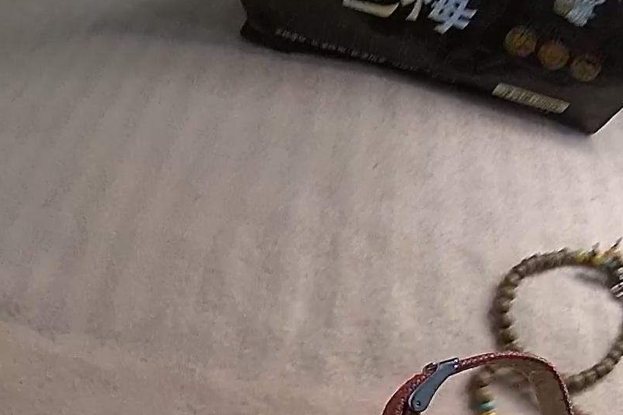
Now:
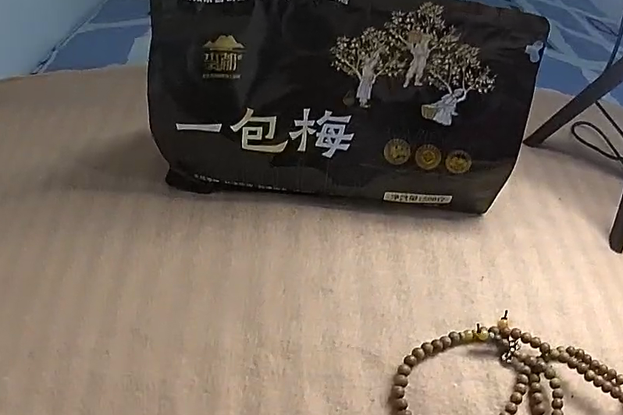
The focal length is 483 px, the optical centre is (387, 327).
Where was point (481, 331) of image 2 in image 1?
[595, 254]
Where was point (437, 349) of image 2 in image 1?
[547, 264]
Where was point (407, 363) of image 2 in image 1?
[515, 274]
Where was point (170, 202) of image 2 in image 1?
[242, 56]
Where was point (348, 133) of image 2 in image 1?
[469, 10]
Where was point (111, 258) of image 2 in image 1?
[164, 105]
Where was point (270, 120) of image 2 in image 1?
out of view
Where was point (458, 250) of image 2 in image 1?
[569, 163]
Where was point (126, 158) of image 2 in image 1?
[195, 7]
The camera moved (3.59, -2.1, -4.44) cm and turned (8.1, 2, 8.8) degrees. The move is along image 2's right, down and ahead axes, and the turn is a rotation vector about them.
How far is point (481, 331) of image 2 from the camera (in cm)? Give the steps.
Same point in image 1: (595, 254)
Lens distortion: too large to triangulate
Estimated depth ≈ 26.4 cm
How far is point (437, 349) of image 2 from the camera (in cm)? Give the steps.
Same point in image 1: (547, 264)
Lens distortion: too large to triangulate
Estimated depth ≈ 26.0 cm
